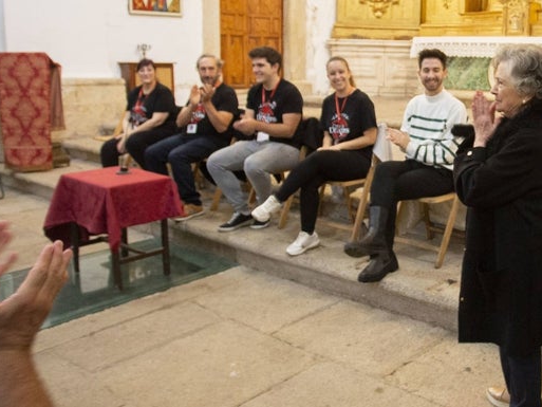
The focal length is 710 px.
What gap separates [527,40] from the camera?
7970 millimetres

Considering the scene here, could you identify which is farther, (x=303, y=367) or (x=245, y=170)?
(x=245, y=170)

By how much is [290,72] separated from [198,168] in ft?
14.6

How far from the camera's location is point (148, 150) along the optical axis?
554 cm

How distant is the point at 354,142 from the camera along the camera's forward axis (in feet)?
14.6

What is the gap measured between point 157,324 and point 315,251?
114 centimetres

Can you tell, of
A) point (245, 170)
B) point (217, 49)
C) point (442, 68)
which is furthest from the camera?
point (217, 49)

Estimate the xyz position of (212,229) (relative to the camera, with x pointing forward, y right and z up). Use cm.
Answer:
(498, -41, -19)

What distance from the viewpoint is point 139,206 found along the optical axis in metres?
4.29

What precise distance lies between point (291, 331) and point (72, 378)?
1.10 meters

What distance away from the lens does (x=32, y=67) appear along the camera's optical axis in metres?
7.01

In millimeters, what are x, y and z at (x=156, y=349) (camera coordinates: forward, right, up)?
(3436, -555, -709)

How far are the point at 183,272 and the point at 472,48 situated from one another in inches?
209

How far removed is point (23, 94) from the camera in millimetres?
7015

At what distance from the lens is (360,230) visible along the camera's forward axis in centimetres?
461

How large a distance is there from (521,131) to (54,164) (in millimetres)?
5957

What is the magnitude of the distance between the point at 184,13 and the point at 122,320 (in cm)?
577

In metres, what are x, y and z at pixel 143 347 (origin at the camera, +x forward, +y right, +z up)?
(3.46, -0.63, -0.70)

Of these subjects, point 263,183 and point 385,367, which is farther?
point 263,183

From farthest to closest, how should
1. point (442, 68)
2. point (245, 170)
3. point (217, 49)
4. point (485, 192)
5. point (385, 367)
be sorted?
point (217, 49), point (245, 170), point (442, 68), point (385, 367), point (485, 192)

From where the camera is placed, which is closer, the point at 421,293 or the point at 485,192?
the point at 485,192

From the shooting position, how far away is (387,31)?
34.2 feet

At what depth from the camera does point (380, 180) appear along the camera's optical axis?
3918 mm
